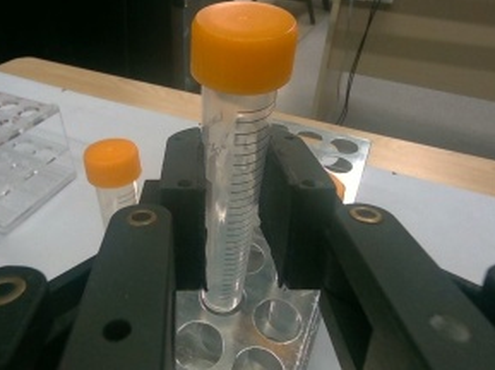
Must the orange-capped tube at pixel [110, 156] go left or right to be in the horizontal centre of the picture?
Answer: Right
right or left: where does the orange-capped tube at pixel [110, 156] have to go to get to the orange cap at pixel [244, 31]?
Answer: Right
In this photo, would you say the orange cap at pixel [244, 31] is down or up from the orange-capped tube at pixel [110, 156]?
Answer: Up
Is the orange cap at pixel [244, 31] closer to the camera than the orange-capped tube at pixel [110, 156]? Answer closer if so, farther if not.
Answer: Closer
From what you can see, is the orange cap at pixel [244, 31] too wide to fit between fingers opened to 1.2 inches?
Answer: No
